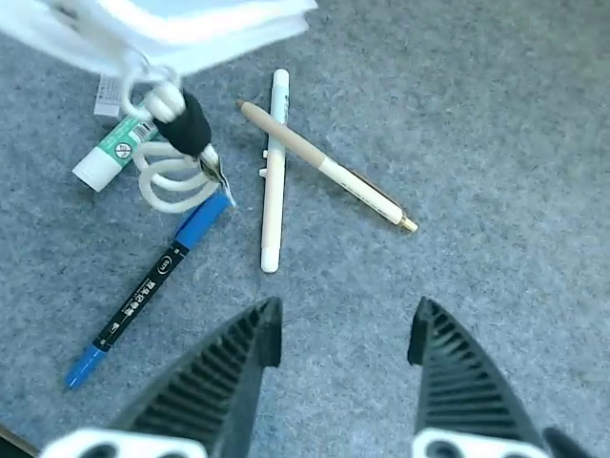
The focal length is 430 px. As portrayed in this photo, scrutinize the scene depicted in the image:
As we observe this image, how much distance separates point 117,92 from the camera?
280 mm

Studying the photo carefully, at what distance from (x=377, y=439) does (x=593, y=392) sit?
0.148m

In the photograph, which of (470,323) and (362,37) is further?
(362,37)

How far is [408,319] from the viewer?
0.281m

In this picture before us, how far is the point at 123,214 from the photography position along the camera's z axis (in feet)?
0.904

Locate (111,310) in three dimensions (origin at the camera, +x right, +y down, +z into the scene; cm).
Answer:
(-12.5, 4.9, 26.3)

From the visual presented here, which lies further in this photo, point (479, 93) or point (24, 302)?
point (479, 93)

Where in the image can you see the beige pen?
(324, 169)

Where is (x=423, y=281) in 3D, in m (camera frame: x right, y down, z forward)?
(0.072, 0.034, 0.288)

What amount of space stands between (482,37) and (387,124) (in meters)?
0.112

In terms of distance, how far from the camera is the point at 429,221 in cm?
29.8

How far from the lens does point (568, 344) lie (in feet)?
0.948

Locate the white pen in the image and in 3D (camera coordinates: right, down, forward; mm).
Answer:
[274, 172], at (-28, -38, 285)

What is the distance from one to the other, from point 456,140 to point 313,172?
109 mm

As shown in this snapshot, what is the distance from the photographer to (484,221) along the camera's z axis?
30.2 centimetres

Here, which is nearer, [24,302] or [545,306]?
[24,302]

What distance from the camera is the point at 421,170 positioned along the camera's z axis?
30.6cm

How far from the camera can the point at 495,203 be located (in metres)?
0.307

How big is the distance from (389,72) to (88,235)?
23.7 centimetres
